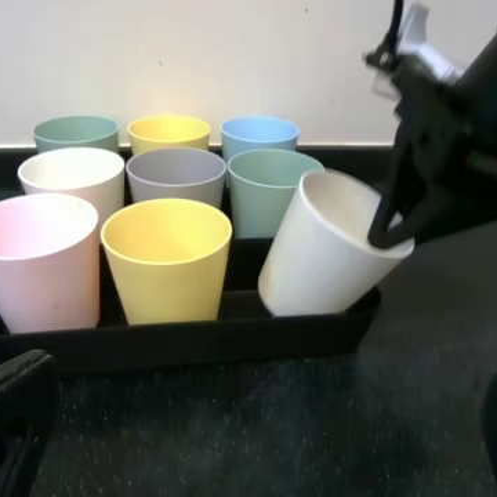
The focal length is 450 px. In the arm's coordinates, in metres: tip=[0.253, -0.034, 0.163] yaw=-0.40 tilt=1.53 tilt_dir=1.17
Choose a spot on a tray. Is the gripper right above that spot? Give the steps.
Tray: pixel (160, 344)
Where the gripper would land: below the picture
Error right in the picture ≈ -0.056 m
Error up in the picture ≈ 0.137 m
Picture right, in the arm's axes = (cos(yaw), sin(yaw)) = (cos(-0.40), sin(-0.40)) = (0.921, -0.389)
Picture up, in the arm's axes = (-sin(yaw), cos(yaw)) = (0.389, 0.921)
Move = error right · picture right + error up · picture up = -0.056 · (0.921, -0.389) + 0.137 · (0.389, 0.921) = (0.002, 0.148) m
Goal = tip + move = (0.253, -0.034) + (0.002, 0.148) = (0.255, 0.114) m
Distance to move = √(0.002² + 0.148²) = 0.148 m
Lined up (within 0.02 m)? 0.148 ≥ 0.02, so no
